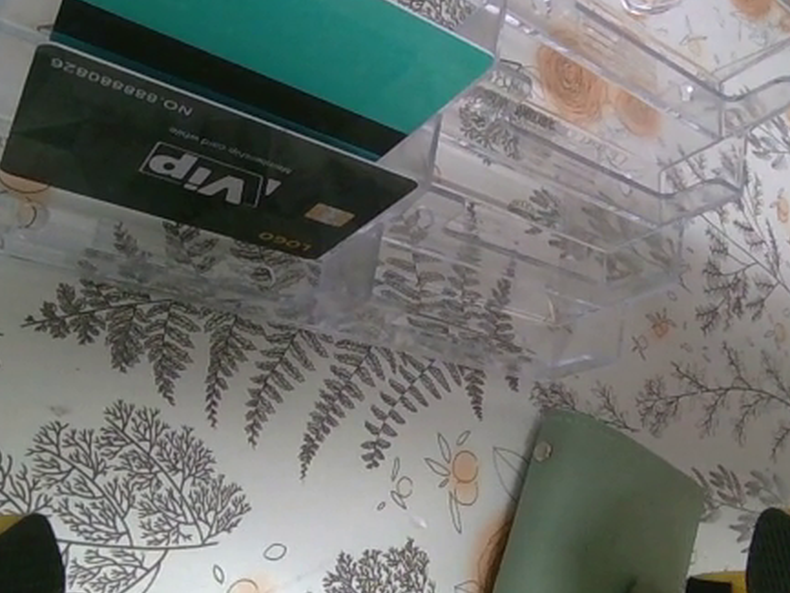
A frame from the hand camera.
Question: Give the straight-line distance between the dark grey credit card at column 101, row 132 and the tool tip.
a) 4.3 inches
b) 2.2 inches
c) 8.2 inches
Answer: a)

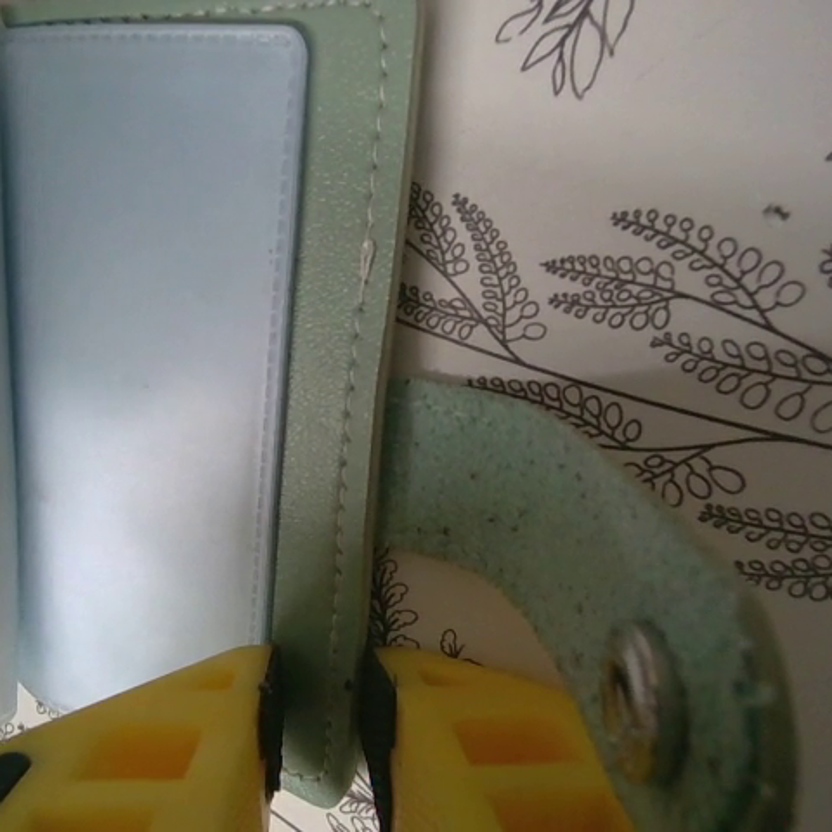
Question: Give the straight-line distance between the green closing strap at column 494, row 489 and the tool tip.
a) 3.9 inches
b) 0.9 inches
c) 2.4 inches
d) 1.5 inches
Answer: d)

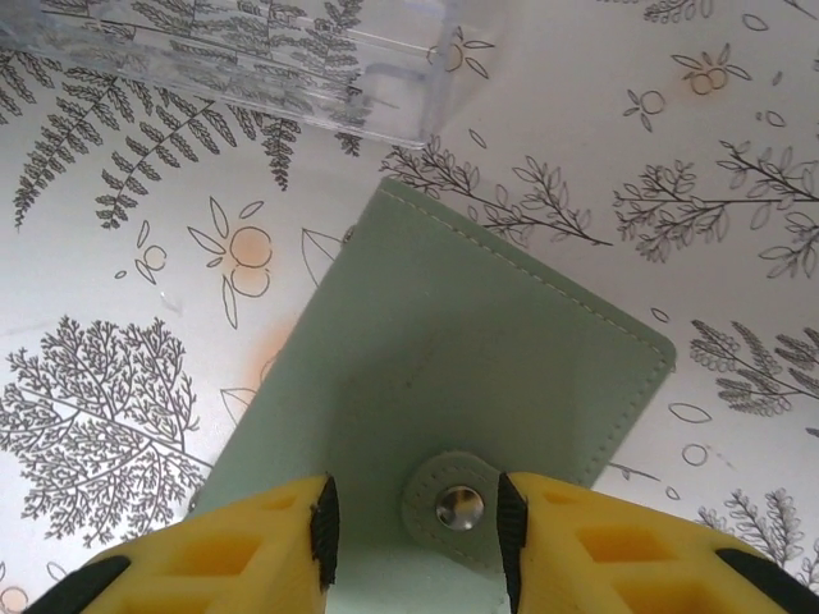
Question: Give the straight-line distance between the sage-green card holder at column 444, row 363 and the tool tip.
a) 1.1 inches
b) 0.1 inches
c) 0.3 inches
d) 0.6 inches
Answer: a)

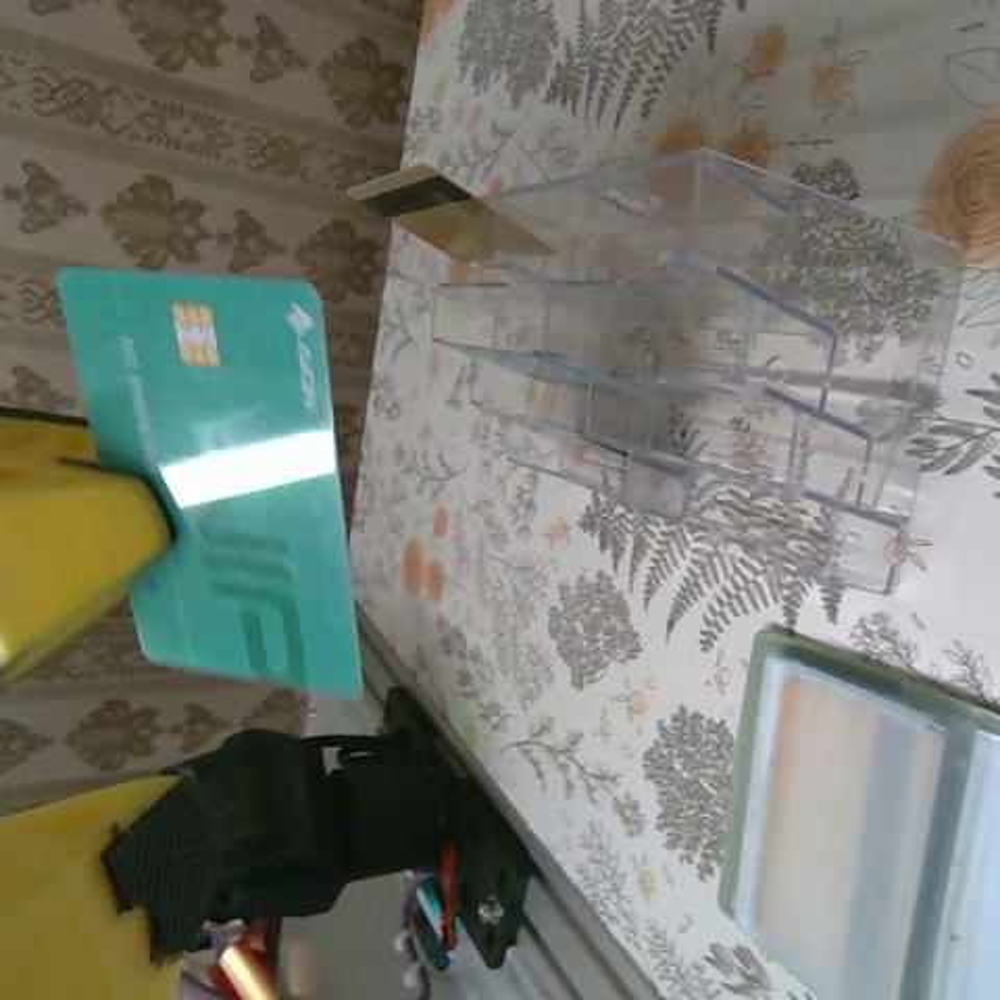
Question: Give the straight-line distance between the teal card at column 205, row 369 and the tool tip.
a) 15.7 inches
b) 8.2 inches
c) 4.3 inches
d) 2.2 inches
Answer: c)

